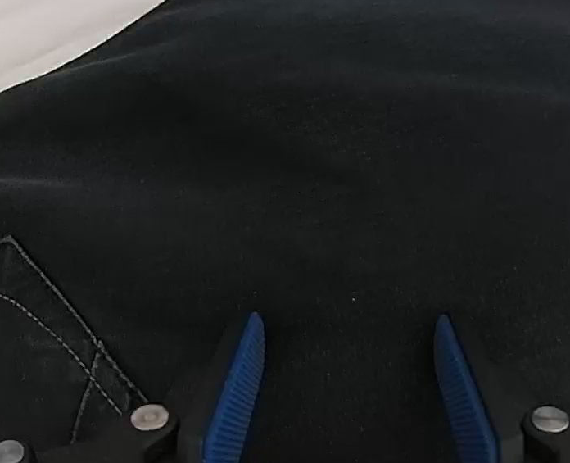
(1) Depth estimate for the point at (52, 410), please.
Solution: 11.1 cm.
(2) Depth estimate for the point at (196, 53), please.
Solution: 13.7 cm.
(3) Depth estimate for the point at (54, 63), please.
Solution: 17.7 cm.
(4) Depth estimate for the point at (24, 15), please.
Solution: 19.7 cm.
(5) Depth estimate for the point at (202, 118), please.
Solution: 13.1 cm.
(6) Depth estimate for the point at (491, 137), please.
Solution: 12.1 cm.
(7) distance camera the point at (11, 68)
Solution: 18.2 cm.
